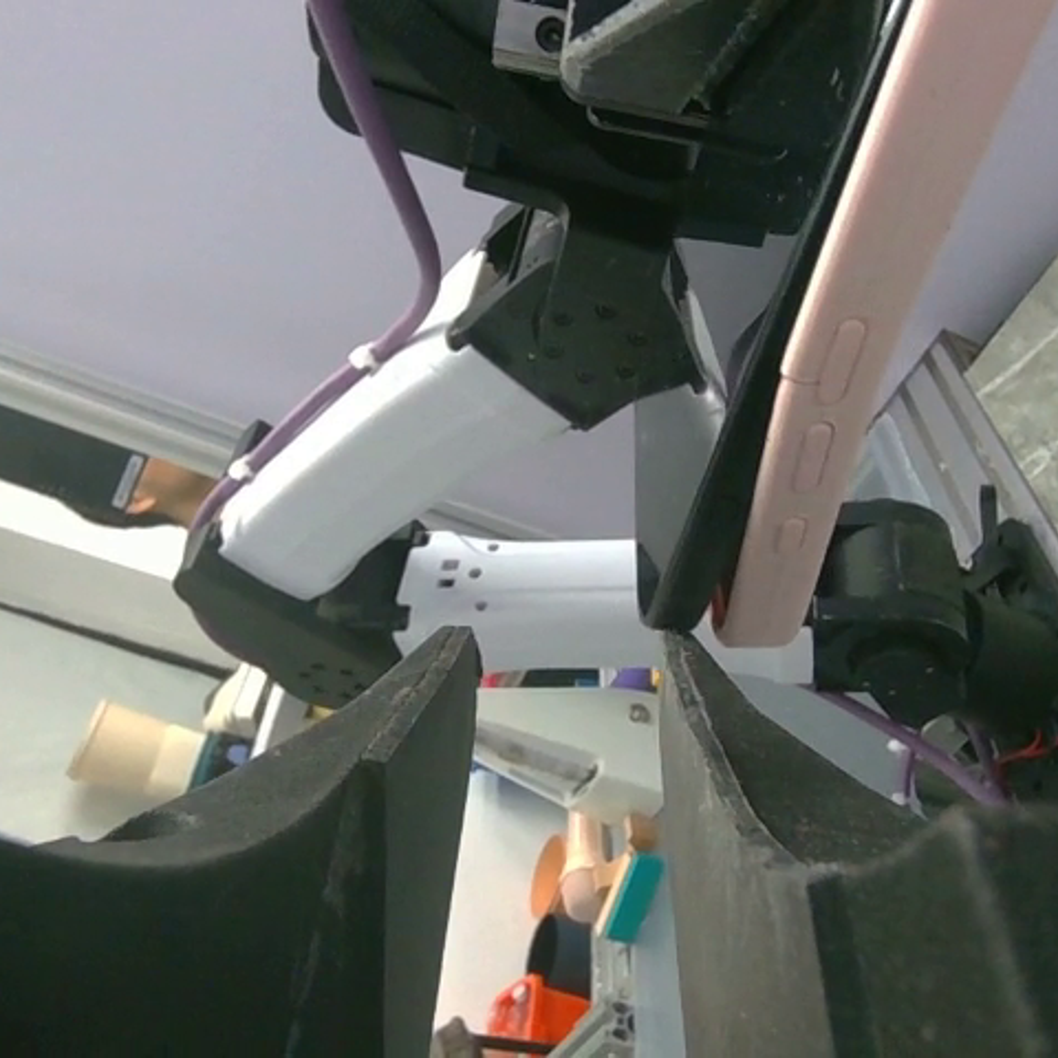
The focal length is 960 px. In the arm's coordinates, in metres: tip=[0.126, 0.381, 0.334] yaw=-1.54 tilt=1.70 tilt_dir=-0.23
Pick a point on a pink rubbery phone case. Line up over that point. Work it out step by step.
Pink rubbery phone case: pixel (964, 45)
Going straight down, the gripper lands: right of the image
Gap right in the image ≈ 0.094 m, after correcting for the viewing angle (in raw pixels, the point is left of the landing spot)
Gap up in the image ≈ -0.024 m
Image right, in the arm's axes = (cos(yaw), sin(yaw)) = (cos(-1.54), sin(-1.54)) = (0.031, -1.000)
Image up, in the arm's axes = (-sin(yaw), cos(yaw)) = (1.000, 0.031)
Move = gap right × image right + gap up × image up = 0.094 × (0.031, -1.000) + (-0.024) × (1.000, 0.031) = (-0.021, -0.095) m
New position = tip + move = (0.126, 0.381) + (-0.021, -0.095) = (0.105, 0.286) m
Distance to move = √((-0.021)² + (-0.095)²) = 0.097 m
Lined up already (within 0.02 m)? 0.097 ≥ 0.02, so no
